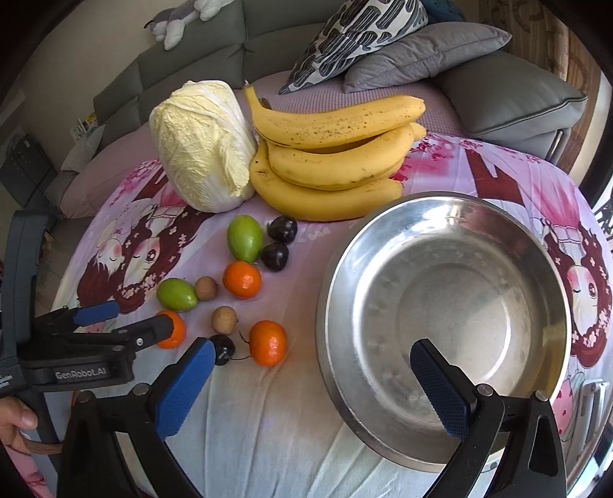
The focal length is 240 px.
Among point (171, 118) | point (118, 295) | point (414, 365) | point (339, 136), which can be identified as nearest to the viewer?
point (414, 365)

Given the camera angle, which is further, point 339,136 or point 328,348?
point 339,136

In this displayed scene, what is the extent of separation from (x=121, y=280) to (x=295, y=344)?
0.996 feet

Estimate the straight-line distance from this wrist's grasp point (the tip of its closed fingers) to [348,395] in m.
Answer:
0.06

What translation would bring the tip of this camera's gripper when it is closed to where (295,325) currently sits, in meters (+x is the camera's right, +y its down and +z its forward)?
(-0.015, 0.012, 0.072)

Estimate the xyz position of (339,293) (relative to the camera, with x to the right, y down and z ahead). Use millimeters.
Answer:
(22, 18, 181)

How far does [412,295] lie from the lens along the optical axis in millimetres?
192

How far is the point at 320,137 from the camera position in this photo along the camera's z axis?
19.9 cm

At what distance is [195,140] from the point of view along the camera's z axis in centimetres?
17.2

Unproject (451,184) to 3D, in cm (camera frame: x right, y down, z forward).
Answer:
(17.7, -10.7, 24.2)

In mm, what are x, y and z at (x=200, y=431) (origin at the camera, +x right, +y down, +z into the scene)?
(-102, 149, 163)

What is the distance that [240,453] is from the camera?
149 millimetres

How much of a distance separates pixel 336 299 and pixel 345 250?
40 millimetres

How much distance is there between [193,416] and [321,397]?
0.411ft

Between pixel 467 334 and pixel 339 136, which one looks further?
pixel 339 136

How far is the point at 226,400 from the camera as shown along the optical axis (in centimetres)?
17.6

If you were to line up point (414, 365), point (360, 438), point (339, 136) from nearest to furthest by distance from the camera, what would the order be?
1. point (414, 365)
2. point (360, 438)
3. point (339, 136)

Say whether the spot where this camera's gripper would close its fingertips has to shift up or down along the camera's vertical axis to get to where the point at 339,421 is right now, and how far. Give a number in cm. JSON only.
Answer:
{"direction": "down", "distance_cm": 8.0}

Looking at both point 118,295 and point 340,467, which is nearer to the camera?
point 340,467

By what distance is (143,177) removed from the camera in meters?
0.42

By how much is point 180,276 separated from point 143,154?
66.4 cm

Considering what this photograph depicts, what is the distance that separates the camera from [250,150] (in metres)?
0.23

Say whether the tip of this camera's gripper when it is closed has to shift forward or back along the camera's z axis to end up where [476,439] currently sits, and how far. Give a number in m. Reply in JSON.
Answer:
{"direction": "back", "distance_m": 0.089}

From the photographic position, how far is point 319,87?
0.43 meters

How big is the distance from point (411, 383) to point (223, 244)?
9.43 inches

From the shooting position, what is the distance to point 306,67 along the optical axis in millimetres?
393

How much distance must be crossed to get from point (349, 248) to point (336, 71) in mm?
483
